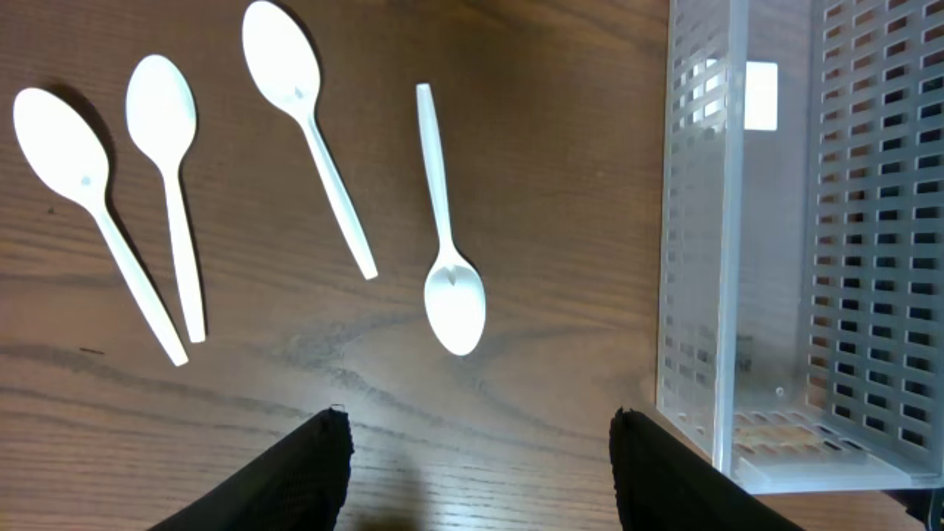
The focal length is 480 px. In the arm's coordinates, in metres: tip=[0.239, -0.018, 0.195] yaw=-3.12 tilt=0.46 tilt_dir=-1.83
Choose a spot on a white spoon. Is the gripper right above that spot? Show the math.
White spoon: at (453, 292)
Spot straight below the gripper: (429, 315)
Gap right in the image ≈ 0.015 m
Gap up in the image ≈ 0.015 m
Image right, in the arm's axes = (cos(yaw), sin(yaw)) = (cos(-3.12), sin(-3.12)) = (-1.000, -0.022)
Image up, in the arm's axes = (-sin(yaw), cos(yaw)) = (0.022, -1.000)
Move = gap right × image right + gap up × image up = 0.015 × (-1.000, -0.022) + 0.015 × (0.022, -1.000) = (-0.015, -0.015) m
New position = tip + move = (0.239, -0.018) + (-0.015, -0.015) = (0.224, -0.033) m
Length of the move = √((-0.015)² + (-0.015)²) = 0.021 m
Lined up (within 0.02 m)? 0.021 ≥ 0.02, so no
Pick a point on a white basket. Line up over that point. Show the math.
White basket: at (801, 301)
Spot straight below the gripper: (429, 315)
Gap right in the image ≈ 0.252 m
Gap up in the image ≈ 0.008 m
Image right, in the arm's axes = (cos(yaw), sin(yaw)) = (cos(-3.12), sin(-3.12)) = (-1.000, -0.022)
Image up, in the arm's axes = (-sin(yaw), cos(yaw)) = (0.022, -1.000)
Move = gap right × image right + gap up × image up = 0.252 × (-1.000, -0.022) + 0.008 × (0.022, -1.000) = (-0.252, -0.014) m
New position = tip + move = (0.239, -0.018) + (-0.252, -0.014) = (-0.013, -0.032) m
Length of the move = √((-0.252)² + (-0.014)²) = 0.252 m
Lined up already (within 0.02 m)? 0.252 ≥ 0.02, so no
